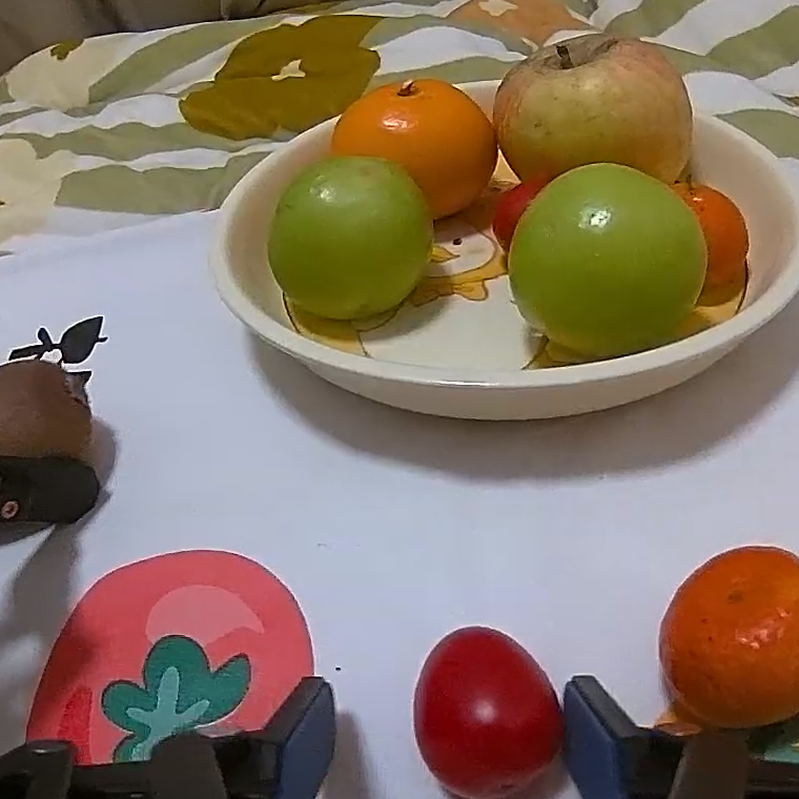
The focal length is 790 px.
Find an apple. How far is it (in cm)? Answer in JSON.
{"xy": [608, 249], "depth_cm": 19.2}
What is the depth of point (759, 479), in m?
0.199
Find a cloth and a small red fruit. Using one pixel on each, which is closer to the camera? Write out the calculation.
Cloth: pixel (94, 136), depth ≈ 80.2 cm
Small red fruit: pixel (485, 710), depth ≈ 14.2 cm
Compare the depths: 14.2 < 80.2
Closer: small red fruit
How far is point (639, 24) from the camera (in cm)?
87.9
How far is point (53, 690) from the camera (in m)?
0.181
